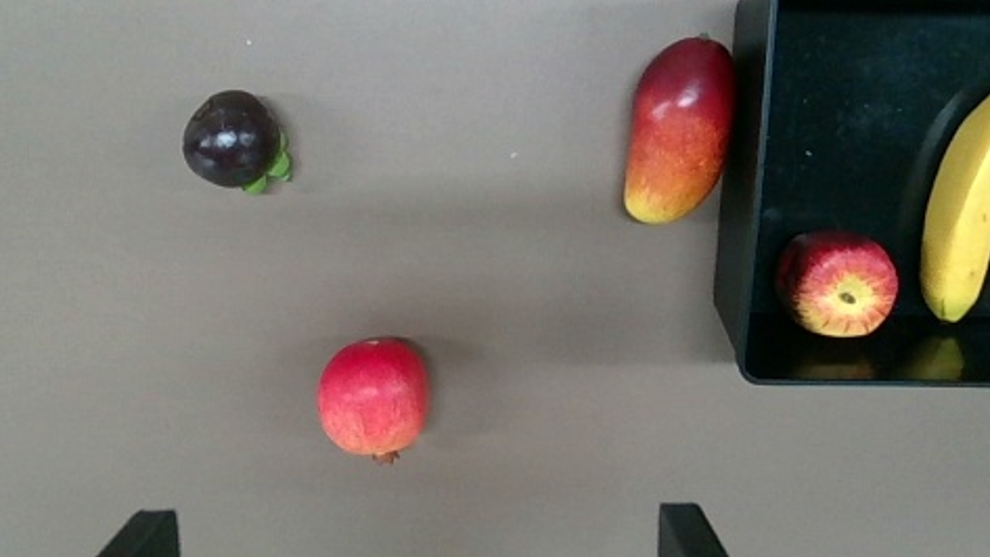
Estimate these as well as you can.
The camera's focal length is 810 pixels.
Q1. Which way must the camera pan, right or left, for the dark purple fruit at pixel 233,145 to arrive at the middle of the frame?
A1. left

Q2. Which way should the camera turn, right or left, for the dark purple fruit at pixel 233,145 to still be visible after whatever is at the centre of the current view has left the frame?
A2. left

